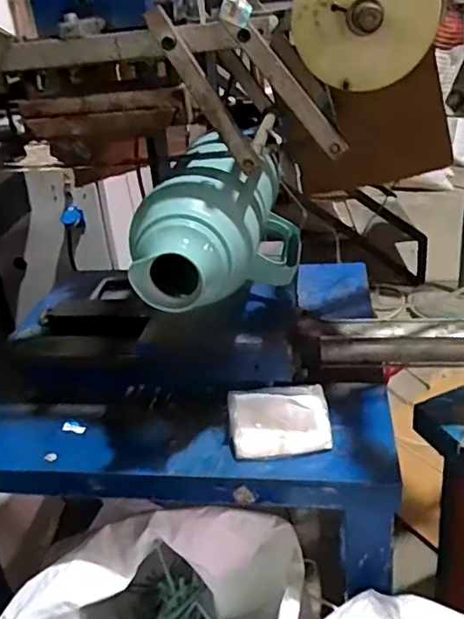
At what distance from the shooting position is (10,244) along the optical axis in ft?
4.543

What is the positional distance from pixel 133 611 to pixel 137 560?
39.1cm

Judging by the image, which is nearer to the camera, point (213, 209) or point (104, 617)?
point (213, 209)

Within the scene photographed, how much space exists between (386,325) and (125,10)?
519 mm

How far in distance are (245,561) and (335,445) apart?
0.261 meters

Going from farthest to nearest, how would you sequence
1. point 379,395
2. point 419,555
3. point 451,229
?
point 451,229
point 419,555
point 379,395

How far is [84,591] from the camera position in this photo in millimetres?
804

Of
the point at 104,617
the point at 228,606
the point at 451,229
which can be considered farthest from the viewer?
the point at 451,229

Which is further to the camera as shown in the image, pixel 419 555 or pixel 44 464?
pixel 419 555

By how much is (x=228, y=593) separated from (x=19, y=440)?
38.6cm

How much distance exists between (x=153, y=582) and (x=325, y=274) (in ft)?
2.282

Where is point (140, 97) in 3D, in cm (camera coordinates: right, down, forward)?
(-9.9, -23.1, 60.8)

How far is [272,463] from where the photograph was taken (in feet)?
2.323

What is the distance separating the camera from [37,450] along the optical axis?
75.4cm

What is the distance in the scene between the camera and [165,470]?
711 mm

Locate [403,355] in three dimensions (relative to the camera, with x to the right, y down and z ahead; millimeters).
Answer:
(235, 62, 794)

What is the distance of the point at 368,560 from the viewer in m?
0.734

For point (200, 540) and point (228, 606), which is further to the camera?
point (228, 606)

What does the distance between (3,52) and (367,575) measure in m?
0.735

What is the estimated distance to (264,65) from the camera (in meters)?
0.518

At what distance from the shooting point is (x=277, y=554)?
0.876 metres

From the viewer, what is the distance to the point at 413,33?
0.530 meters

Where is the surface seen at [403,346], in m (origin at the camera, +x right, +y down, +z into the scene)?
(0.234, 0.049, 0.790)
